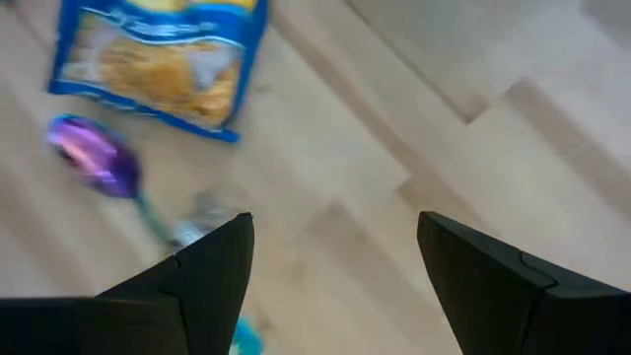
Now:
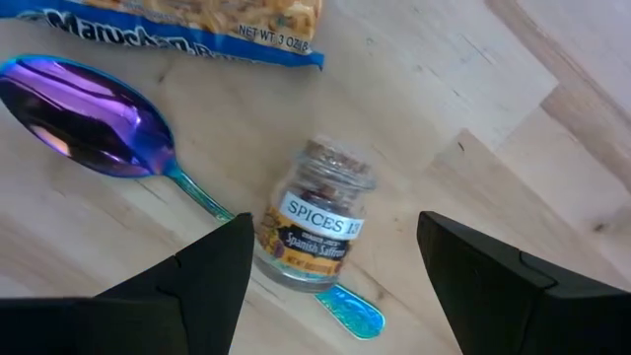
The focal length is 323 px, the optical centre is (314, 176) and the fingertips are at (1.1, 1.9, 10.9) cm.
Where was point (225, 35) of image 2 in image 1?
[174, 116]
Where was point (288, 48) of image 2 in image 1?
[204, 127]
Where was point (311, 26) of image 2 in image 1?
[219, 116]
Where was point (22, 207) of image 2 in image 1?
[49, 207]
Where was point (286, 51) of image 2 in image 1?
[202, 129]
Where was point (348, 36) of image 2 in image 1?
[259, 125]
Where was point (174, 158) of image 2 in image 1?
[138, 188]
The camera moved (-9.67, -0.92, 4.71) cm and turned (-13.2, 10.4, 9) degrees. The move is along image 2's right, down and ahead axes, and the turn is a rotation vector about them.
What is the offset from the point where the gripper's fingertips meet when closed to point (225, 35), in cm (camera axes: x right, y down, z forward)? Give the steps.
In image 1: (174, 116)
Lens distortion: small
Corrected for the turn = (174, 116) rotated by (13.2, -10.4, -9) degrees = (68, 55)
Parallax in x = 68 - 225 = -157 px
Pixels from centre = 68 - 314 = -246 px
Depth = (focal length * move right - pixels from centre * move ahead) / parallax = (323 * (-9.67) - (-246) * 4.71) / (-157) = (-3123.41 - (-1158.66)) / (-157) = -1964.75 / (-157) = 12.5 cm
Right of the camera = (x - centre x) * depth / focal length = (225 - 314) * 12.5 / 323 = -3.4 cm
Down from the camera = (y - centre y) * depth / focal length = (35 - 176) * 12.5 / 323 = -5.5 cm
Offset = (right, down, depth) - fingertips = (-3.4, -5.5, 12.5) - (1.1, 1.9, 10.9) = (-4.5, -7.4, 1.6) cm
Between the fingers? no
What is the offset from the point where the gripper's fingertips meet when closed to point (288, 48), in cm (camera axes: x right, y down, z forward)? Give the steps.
In image 1: (204, 127)
Lens distortion: small
Corrected for the turn = (204, 127) rotated by (13.2, -10.4, -9) degrees = (110, 65)
Parallax in x = 110 - 288 = -178 px
Pixels from centre = 110 - 314 = -204 px
Depth = (focal length * move right - pixels from centre * move ahead) / parallax = (323 * (-9.67) - (-204) * 4.71) / (-178) = (-3123.41 - (-960.84)) / (-178) = -2162.57 / (-178) = 12.1 cm
Right of the camera = (x - centre x) * depth / focal length = (288 - 314) * 12.1 / 323 = -1.0 cm
Down from the camera = (y - centre y) * depth / focal length = (48 - 176) * 12.1 / 323 = -4.8 cm
Offset = (right, down, depth) - fingertips = (-1.0, -4.8, 12.1) - (1.1, 1.9, 10.9) = (-2.1, -6.7, 1.2) cm
Between the fingers? no
